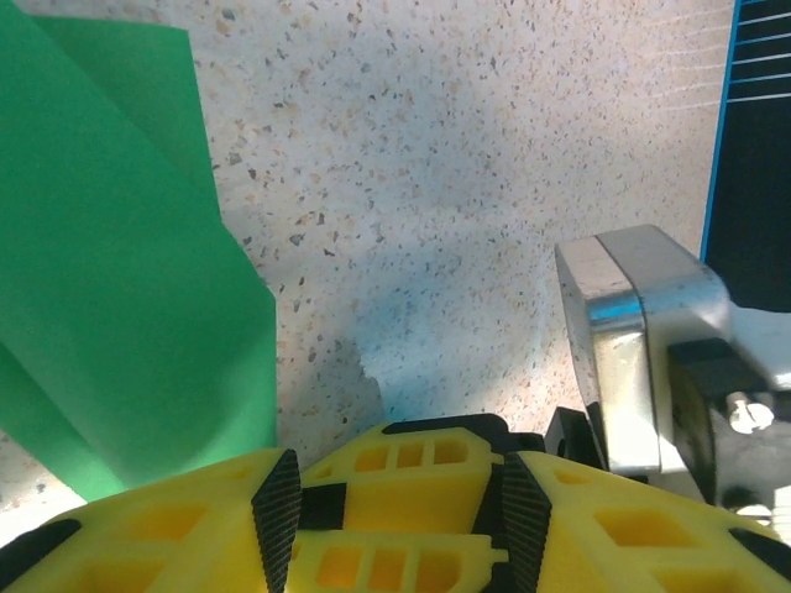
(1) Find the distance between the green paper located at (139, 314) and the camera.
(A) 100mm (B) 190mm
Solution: A
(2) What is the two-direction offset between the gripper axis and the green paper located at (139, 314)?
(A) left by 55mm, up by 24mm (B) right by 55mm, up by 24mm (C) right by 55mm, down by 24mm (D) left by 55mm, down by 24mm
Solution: A
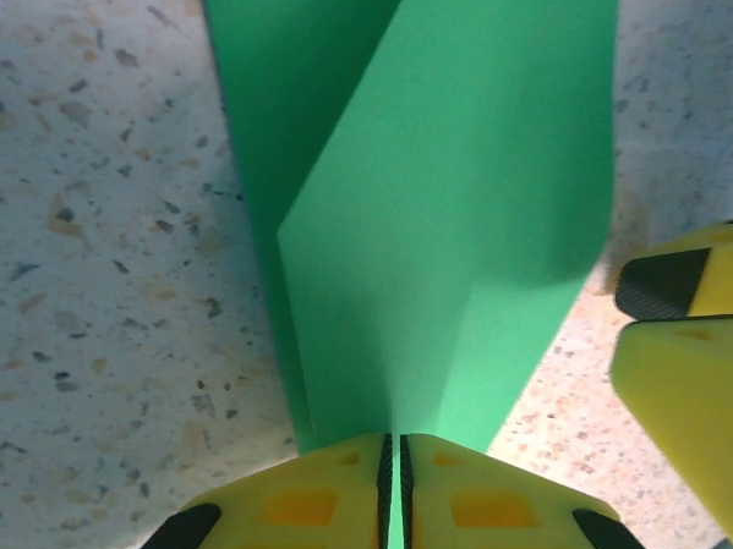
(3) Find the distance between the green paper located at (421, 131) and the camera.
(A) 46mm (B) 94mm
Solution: B
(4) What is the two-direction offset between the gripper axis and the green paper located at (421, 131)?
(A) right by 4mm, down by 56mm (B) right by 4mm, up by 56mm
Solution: B
